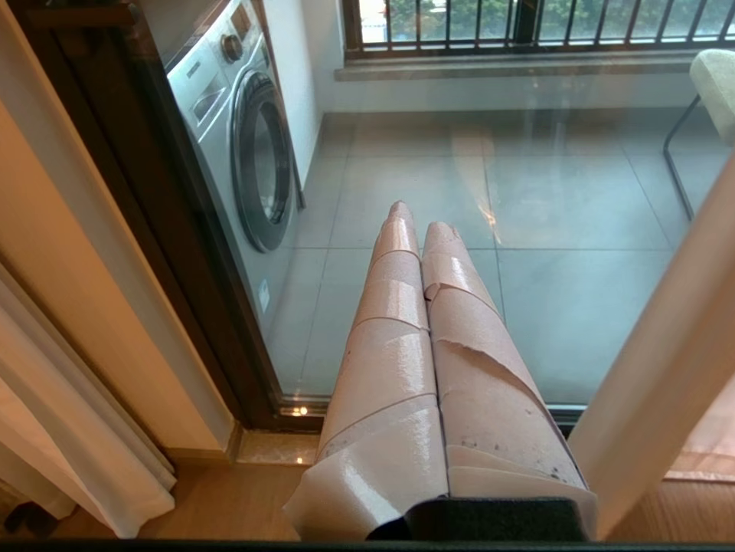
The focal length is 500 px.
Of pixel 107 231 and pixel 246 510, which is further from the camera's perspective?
pixel 246 510

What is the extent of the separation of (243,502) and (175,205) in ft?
2.596

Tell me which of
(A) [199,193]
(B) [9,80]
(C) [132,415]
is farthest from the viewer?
(C) [132,415]

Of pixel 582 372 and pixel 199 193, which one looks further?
pixel 582 372

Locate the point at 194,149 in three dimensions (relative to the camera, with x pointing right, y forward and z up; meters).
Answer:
(-0.244, 0.711, 0.177)

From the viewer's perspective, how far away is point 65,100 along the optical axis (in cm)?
59.6

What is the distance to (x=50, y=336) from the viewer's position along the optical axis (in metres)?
0.755

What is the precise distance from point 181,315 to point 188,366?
0.437 feet

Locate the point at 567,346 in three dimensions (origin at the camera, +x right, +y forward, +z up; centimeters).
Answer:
(41.0, 101.0, -14.4)

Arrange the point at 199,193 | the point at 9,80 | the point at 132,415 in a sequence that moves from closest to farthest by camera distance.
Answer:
1. the point at 9,80
2. the point at 199,193
3. the point at 132,415

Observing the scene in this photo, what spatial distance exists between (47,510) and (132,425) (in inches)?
13.26

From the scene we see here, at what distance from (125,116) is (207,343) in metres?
0.506

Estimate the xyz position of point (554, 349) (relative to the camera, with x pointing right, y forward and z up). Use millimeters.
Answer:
(387, 1023, -153)

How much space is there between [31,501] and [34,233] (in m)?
0.815

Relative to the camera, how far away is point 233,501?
1.192 meters

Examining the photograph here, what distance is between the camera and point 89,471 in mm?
931

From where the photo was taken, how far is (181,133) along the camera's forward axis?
677mm

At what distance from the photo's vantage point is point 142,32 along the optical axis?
56.1 cm

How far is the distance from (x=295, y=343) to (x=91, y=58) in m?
0.701

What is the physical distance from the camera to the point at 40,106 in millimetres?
568

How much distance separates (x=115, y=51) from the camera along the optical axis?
1.844 ft

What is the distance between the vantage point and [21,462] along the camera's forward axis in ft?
3.237
